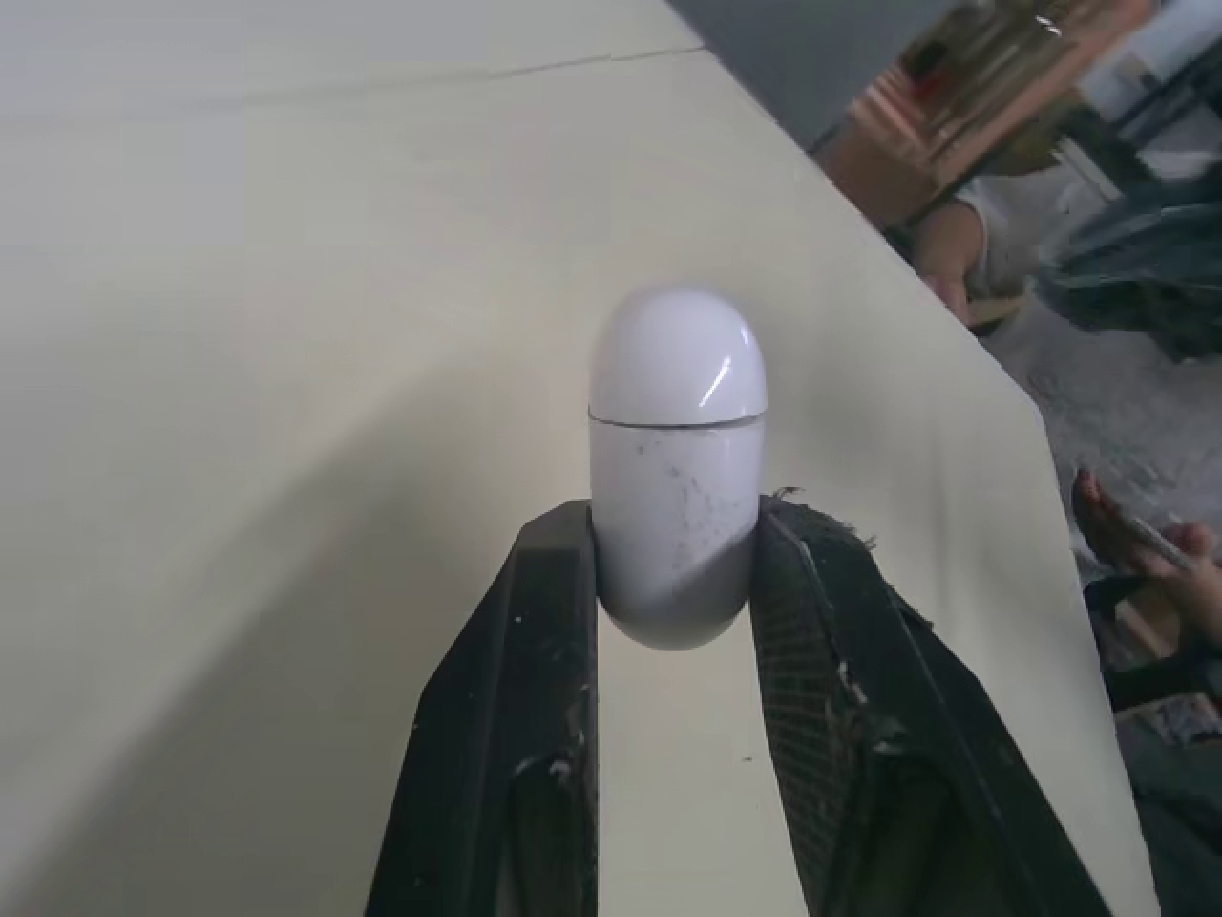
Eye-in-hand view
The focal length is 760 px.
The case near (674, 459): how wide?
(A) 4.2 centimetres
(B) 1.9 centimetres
B
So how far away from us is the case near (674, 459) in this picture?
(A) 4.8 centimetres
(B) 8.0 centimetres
B
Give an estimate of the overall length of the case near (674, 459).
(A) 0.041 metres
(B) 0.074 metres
A
